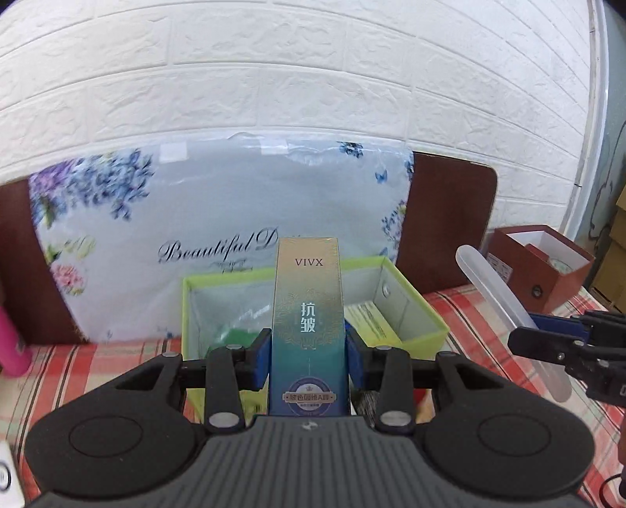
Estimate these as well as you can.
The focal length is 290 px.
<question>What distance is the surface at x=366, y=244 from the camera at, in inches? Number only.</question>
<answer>15.4</answer>
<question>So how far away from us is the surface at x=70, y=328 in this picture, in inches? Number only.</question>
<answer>12.0</answer>
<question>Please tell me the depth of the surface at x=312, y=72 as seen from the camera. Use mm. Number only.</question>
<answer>275</answer>
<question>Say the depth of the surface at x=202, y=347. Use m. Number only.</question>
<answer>0.328</answer>
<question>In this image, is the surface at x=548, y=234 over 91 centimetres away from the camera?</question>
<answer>Nope.</answer>
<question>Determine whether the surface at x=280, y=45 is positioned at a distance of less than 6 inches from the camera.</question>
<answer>Nope.</answer>
